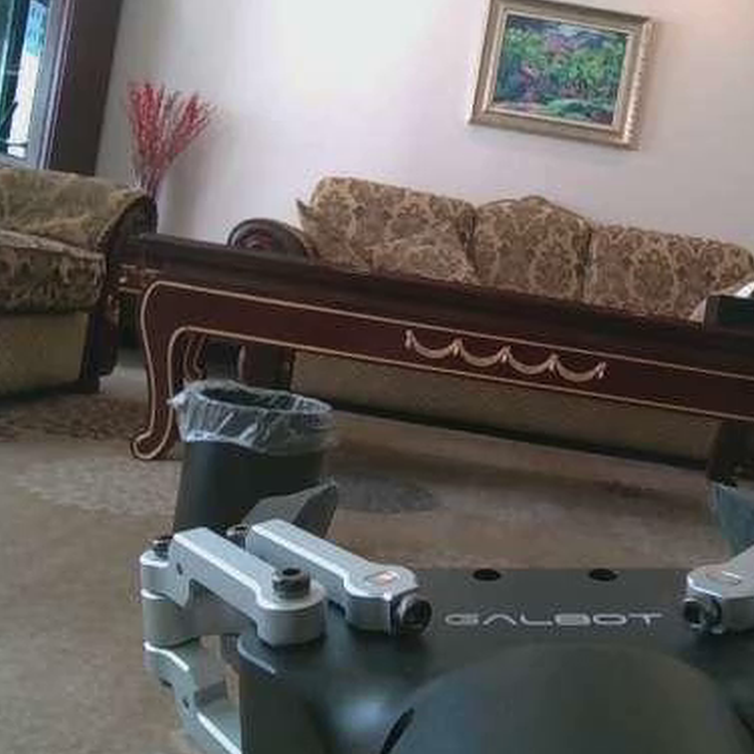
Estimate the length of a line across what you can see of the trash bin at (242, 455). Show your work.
Physical size ≈ 20.4 cm
Edges: (184, 456), (325, 454)
Apparent size = √((325 − 184)² + (456 − 454)²) = 141 px
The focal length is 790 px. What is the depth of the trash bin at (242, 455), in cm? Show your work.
Distance = focal length × physical size ÷ apparent size = 790 × 20.4 ÷ 141 = 114.3 cm
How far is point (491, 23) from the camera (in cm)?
382.8
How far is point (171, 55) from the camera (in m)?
3.851
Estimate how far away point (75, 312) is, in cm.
225.8
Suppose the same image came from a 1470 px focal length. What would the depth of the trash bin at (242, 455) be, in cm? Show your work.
Distance = focal length × physical size ÷ apparent size = 1470 × 20.4 ÷ 141 = 212.7 cm
